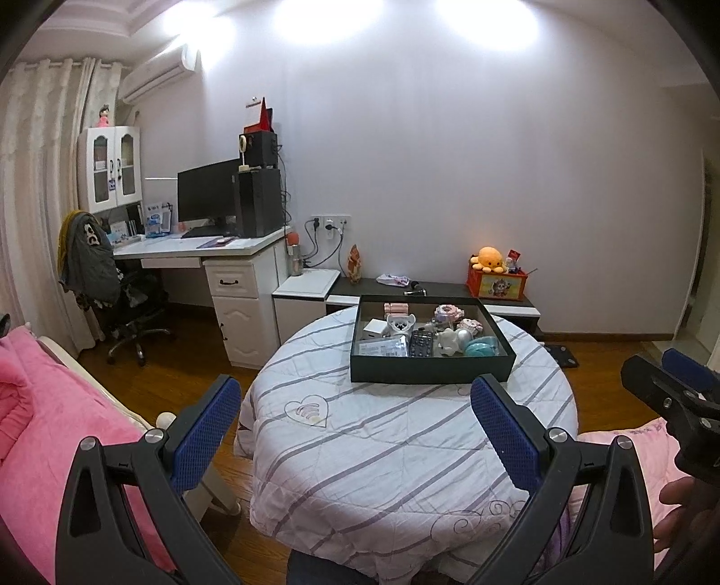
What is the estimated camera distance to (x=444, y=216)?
1.53 m

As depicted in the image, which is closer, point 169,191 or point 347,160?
point 347,160

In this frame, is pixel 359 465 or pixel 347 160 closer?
pixel 359 465

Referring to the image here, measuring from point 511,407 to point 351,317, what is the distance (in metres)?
0.57

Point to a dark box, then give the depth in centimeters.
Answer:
(432,374), 42.1 centimeters

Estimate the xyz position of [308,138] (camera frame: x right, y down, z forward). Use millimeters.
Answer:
(-271, -947, 1462)

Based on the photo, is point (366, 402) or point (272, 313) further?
point (272, 313)

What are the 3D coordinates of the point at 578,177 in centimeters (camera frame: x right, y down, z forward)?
(146.1, -77.8, 123.5)

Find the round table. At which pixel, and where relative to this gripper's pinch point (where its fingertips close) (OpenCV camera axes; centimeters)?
(405, 450), offset (6.7, 16.3, 18.2)

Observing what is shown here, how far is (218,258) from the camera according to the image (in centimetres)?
125.7

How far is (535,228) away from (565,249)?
28.9 centimetres

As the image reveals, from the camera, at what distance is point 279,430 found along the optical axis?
1.133ft

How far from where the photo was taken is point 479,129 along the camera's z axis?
128.0 cm

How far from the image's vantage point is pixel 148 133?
1551 mm

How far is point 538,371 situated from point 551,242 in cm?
147.4

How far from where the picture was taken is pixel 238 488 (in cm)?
80.2

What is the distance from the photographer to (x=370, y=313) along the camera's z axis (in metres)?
0.63

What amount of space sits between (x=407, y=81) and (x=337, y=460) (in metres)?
1.76

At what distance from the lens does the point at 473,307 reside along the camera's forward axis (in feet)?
1.99
